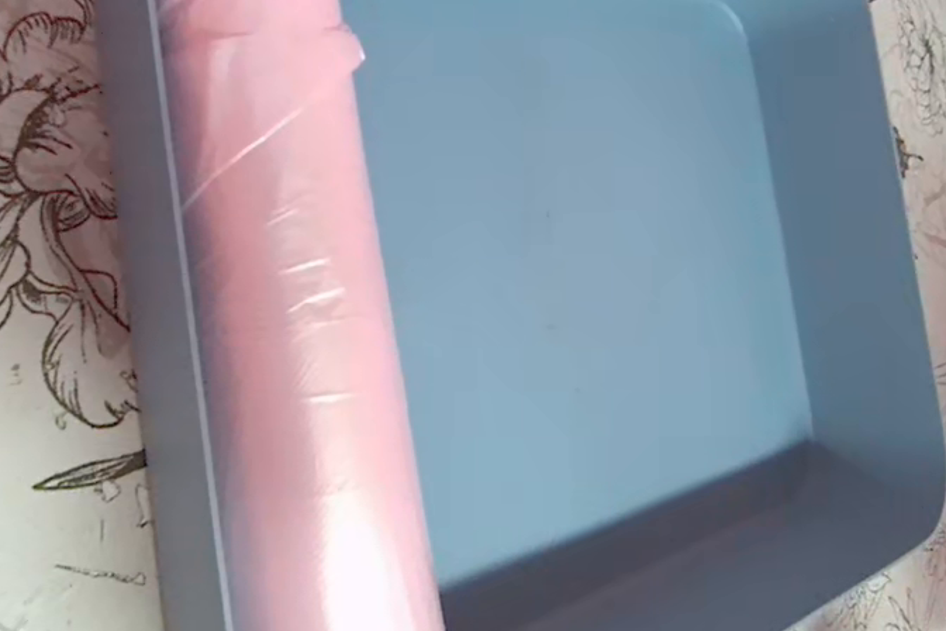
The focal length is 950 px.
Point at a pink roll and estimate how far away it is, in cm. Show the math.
Position in the image: (337, 617)
Endpoints: (204, 371), (396, 348)
Span in the image = √((396 - 204)² + (371 - 348)²) = 193 px
Real span ≈ 3.6 cm
Depth = focal length × real span / span in the image = 950 × 3.6 / 193 = 17.7 cm
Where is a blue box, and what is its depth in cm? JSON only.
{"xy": [628, 142], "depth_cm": 29.5}
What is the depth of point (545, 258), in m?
0.27
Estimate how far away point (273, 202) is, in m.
0.17
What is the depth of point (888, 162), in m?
0.32
